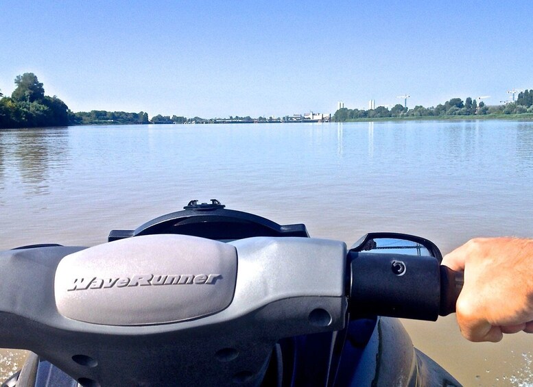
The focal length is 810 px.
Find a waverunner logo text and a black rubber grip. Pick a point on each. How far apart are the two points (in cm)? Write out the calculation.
Waverunner logo text: pixel (143, 281), depth: about 76.5 cm
Black rubber grip: pixel (449, 289), depth: about 82.7 cm
Offset across the image: about 30.2 cm
Depth offset = 82.7 - 76.5 = 6.2 cm
Straight-line distance = sqrt(offset across the image^2 + depth offset^2) = sqrt(30.2^2 + 6.2^2) = 30.8 cm
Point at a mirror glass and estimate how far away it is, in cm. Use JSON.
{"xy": [394, 246], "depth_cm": 113.7}
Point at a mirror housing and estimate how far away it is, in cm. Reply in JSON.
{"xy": [396, 244], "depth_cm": 114.3}
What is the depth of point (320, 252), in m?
0.793
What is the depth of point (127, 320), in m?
0.764
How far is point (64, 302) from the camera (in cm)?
76.9
